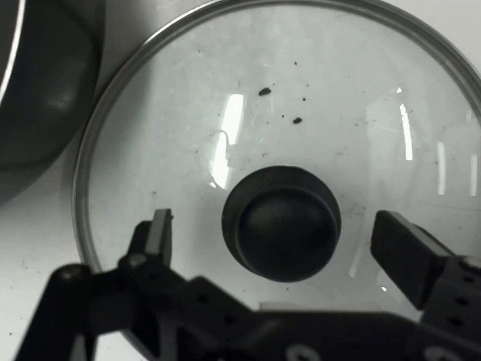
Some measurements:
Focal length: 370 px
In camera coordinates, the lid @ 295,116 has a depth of 21.6 centimetres.
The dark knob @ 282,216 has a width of 6.3 centimetres.
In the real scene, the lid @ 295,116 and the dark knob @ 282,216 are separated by 6.7 centimetres, point to point.
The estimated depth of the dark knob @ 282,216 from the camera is 18.1 centimetres.
